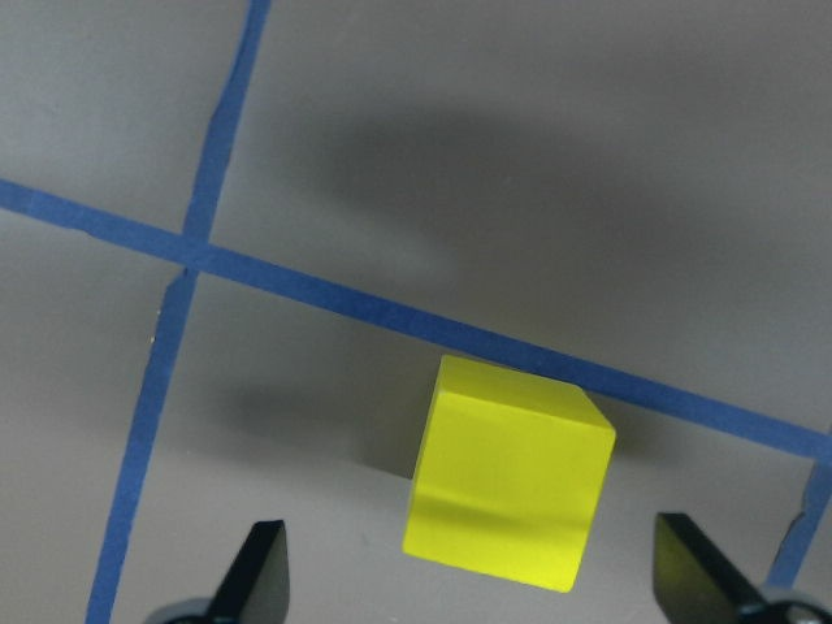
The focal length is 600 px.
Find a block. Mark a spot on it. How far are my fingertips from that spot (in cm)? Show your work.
Where the fingertips would meet: pixel (466, 530), depth ≈ 16.0 cm
Block: pixel (506, 475), depth ≈ 15.3 cm
Forward = object depth − fingertip depth = 15.3 − 16.0 = -0.7 cm
Right of the fingertips ≈ 1.0 cm
Down from the fingertips ≈ -1.7 cm
Total distance = √(forward² + right² + down²) = √((-0.7)² + 1.0² + (-1.7)²) = 2.1 cm
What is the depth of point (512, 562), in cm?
15.6
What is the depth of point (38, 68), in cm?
20.0
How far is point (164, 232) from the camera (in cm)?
20.4
